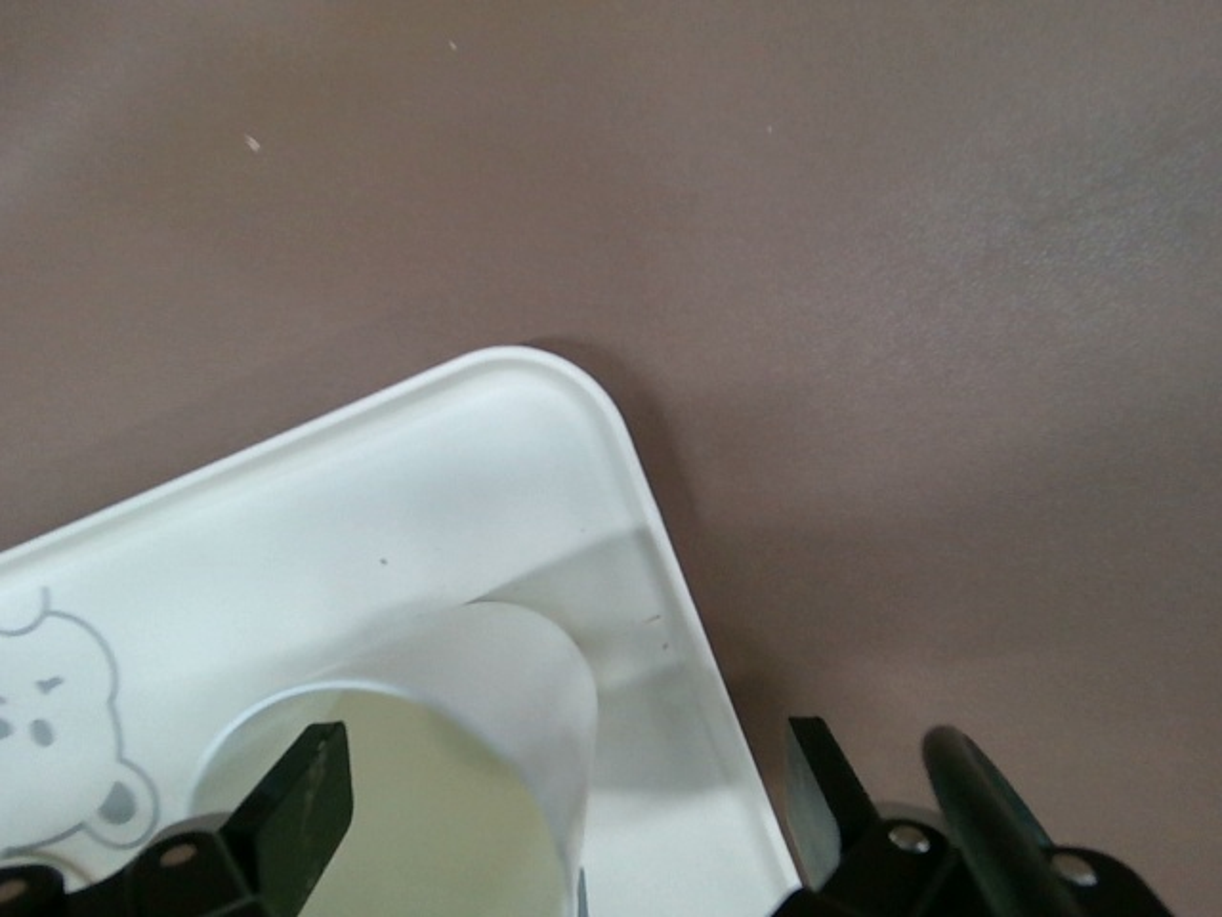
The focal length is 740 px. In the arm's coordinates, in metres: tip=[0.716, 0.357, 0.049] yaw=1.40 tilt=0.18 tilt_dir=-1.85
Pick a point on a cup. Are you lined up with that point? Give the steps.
Cup: at (480, 709)
Spot straight below the gripper: (566, 730)
Error right in the picture ≈ -0.012 m
Error up in the picture ≈ 0.013 m
Picture right, in the arm's axes = (cos(yaw), sin(yaw)) = (cos(1.40), sin(1.40)) = (0.170, 0.985)
Picture up, in the arm's axes = (-sin(yaw), cos(yaw)) = (-0.985, 0.170)
Move = error right · picture right + error up · picture up = -0.012 · (0.170, 0.985) + 0.013 · (-0.985, 0.170) = (-0.015, -0.010) m
Goal = tip + move = (0.716, 0.357) + (-0.015, -0.010) = (0.701, 0.347) m
Length of the move = √((-0.015)² + (-0.010)²) = 0.018 m
Lined up (within 0.02 m)? 0.018 < 0.02, so yes
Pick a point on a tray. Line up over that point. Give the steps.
Tray: at (384, 497)
Spot straight below the gripper: (566, 730)
Error right in the picture ≈ -0.064 m
Error up in the picture ≈ 0.045 m
Picture right, in the arm's axes = (cos(yaw), sin(yaw)) = (cos(1.40), sin(1.40)) = (0.170, 0.985)
Picture up, in the arm's axes = (-sin(yaw), cos(yaw)) = (-0.985, 0.170)
Move = error right · picture right + error up · picture up = -0.064 · (0.170, 0.985) + 0.045 · (-0.985, 0.170) = (-0.055, -0.055) m
Goal = tip + move = (0.716, 0.357) + (-0.055, -0.055) = (0.661, 0.302) m
Length of the move = √((-0.055)² + (-0.055)²) = 0.078 m
Lined up already (within 0.02 m)? 0.078 ≥ 0.02, so no
